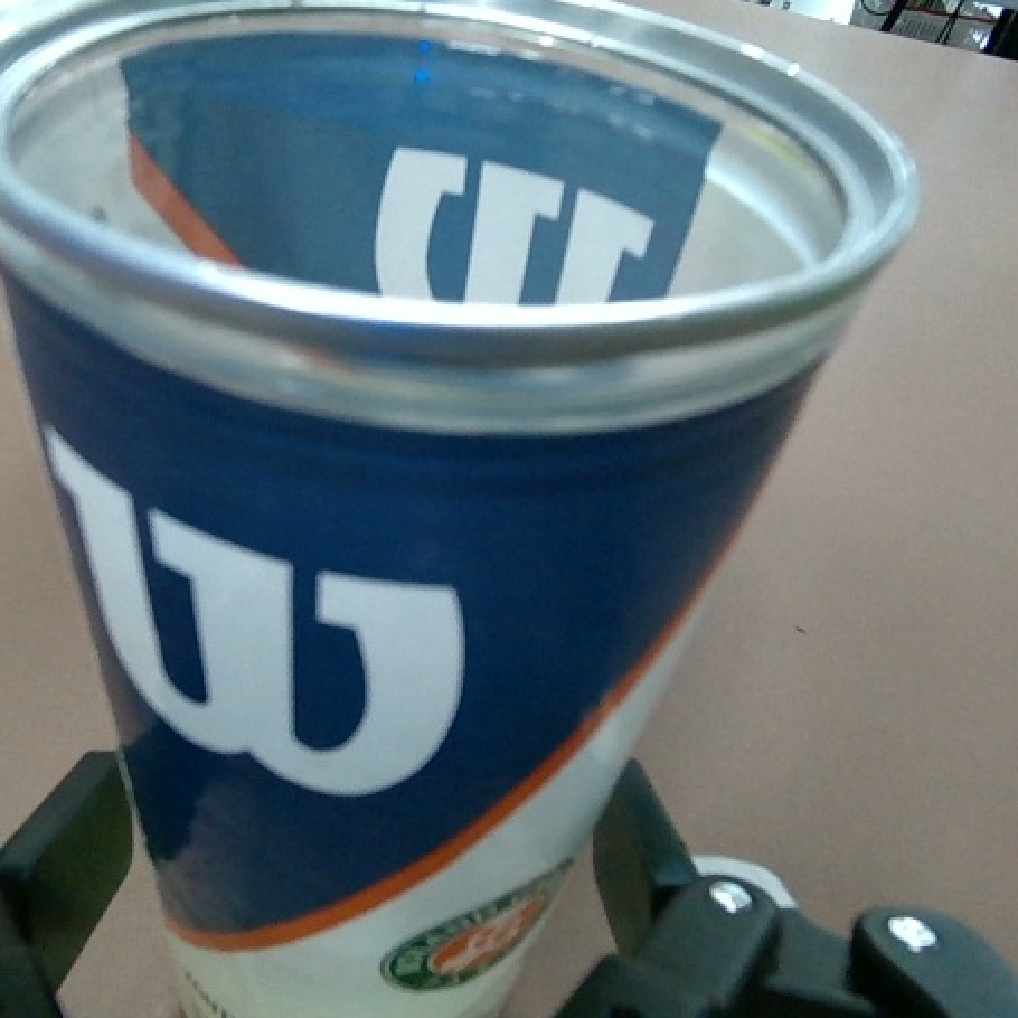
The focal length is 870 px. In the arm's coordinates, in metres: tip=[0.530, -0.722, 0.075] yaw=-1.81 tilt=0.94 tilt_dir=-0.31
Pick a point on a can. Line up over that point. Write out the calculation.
Can: pixel (334, 385)
Where the gripper would land: (351, 967)
Error right in the image ≈ -0.007 m
Error up in the image ≈ -0.021 m, after correcting for the viewing angle (in raw pixels, the point is above the landing spot)
Image right, in the arm's axes = (cos(yaw), sin(yaw)) = (cos(-1.81), sin(-1.81)) = (-0.237, -0.972)
Image up, in the arm's axes = (-sin(yaw), cos(yaw)) = (0.972, -0.237)
Move = error right * image right + error up * image up = -0.007 * (-0.237, -0.972) + (-0.021) * (0.972, -0.237) = (-0.019, 0.012) m
Goal = tip + move = (0.530, -0.722) + (-0.019, 0.012) = (0.511, -0.710) m
Distance to move = sqrt((-0.019)^2 + 0.012^2) = 0.022 m
Already lined up (within 0.02 m)? 0.022 >= 0.02, so no
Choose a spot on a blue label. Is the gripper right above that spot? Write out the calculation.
Blue label: pixel (390, 166)
Where the gripper would land: (351, 967)
Error right in the image ≈ -0.003 m
Error up in the image ≈ 0.057 m
Image right, in the arm's axes = (cos(yaw), sin(yaw)) = (cos(-1.81), sin(-1.81)) = (-0.237, -0.972)
Image up, in the arm's axes = (-sin(yaw), cos(yaw)) = (0.972, -0.237)
Move = error right * image right + error up * image up = -0.003 * (-0.237, -0.972) + 0.057 * (0.972, -0.237) = (0.056, -0.011) m
Goal = tip + move = (0.530, -0.722) + (0.056, -0.011) = (0.586, -0.733) m
Distance to move = sqrt(0.056^2 + (-0.011)^2) = 0.057 m
Lined up (within 0.02 m)? 0.057 >= 0.02, so no
